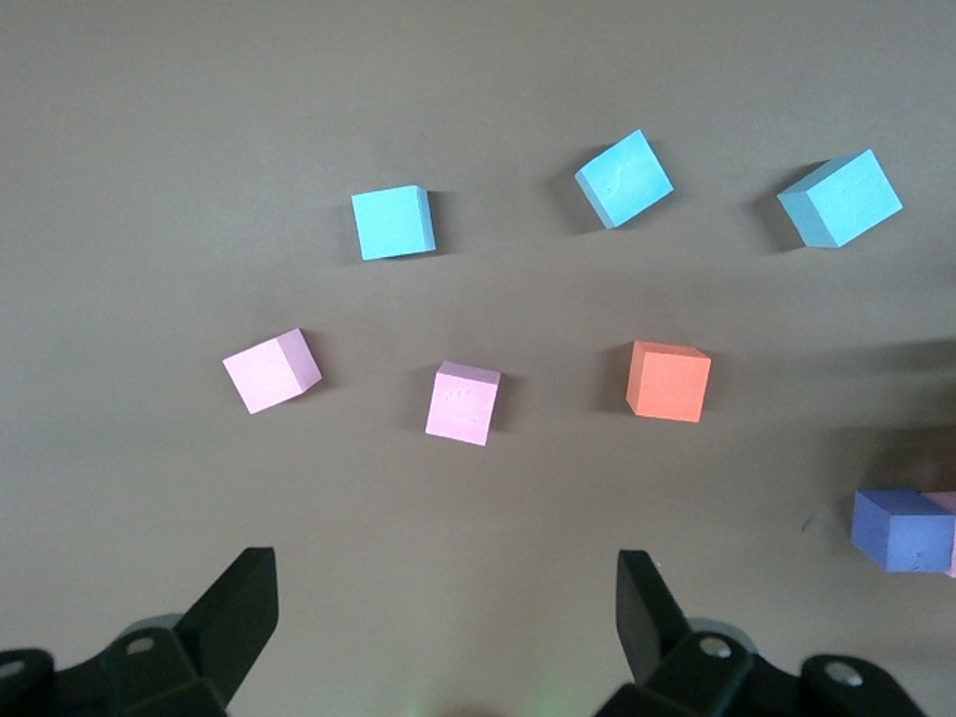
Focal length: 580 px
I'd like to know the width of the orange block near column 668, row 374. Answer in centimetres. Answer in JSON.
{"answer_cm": 6.9}
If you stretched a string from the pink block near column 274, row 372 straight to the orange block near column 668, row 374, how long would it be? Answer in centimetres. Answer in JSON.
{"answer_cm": 37.6}
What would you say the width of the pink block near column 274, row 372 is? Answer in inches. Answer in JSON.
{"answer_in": 3.1}
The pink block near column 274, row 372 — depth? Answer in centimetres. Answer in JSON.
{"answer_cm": 56.3}
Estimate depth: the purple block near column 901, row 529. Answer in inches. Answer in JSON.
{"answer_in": 21.7}
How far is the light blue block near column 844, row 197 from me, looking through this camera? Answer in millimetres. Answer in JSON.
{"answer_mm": 491}
